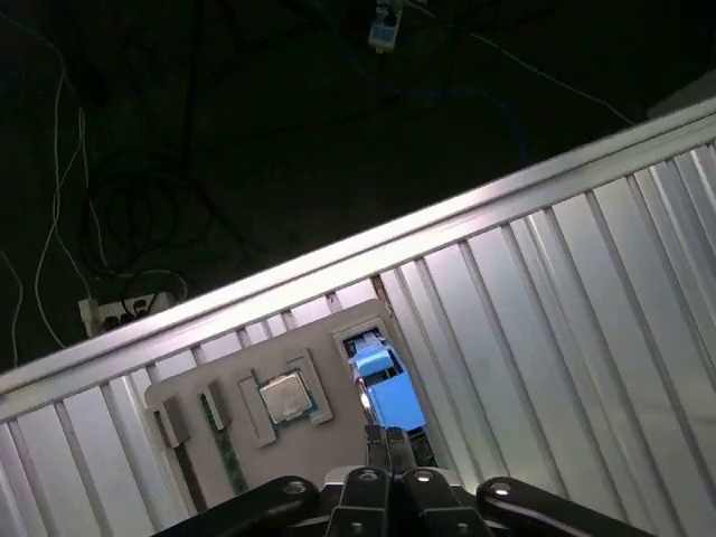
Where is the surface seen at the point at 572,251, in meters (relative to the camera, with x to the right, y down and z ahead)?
(0.184, -0.020, 0.378)

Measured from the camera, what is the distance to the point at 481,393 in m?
0.369

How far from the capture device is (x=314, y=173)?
121.1 centimetres

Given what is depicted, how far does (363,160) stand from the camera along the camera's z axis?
121.8 centimetres

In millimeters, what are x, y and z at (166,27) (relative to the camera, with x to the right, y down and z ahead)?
(-531, -683, 1210)

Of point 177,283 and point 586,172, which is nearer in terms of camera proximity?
point 586,172

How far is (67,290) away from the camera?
3.891ft

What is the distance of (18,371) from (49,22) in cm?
128.2

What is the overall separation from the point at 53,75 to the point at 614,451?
1.518 m

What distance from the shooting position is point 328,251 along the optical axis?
0.370m

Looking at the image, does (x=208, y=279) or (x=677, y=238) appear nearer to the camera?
(x=677, y=238)

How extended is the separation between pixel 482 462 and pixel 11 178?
4.621 feet

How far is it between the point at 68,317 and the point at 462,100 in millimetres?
1233

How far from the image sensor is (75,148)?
3.947 feet

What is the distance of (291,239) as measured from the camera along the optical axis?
1.202m

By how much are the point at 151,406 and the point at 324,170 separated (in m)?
0.964

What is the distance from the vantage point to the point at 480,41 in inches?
48.87

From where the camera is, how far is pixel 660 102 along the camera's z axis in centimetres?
125.2

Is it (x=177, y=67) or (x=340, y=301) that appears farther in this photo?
(x=177, y=67)

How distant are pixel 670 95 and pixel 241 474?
1.484 metres

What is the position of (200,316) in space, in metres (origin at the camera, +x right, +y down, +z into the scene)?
(-0.130, 0.034, 0.366)
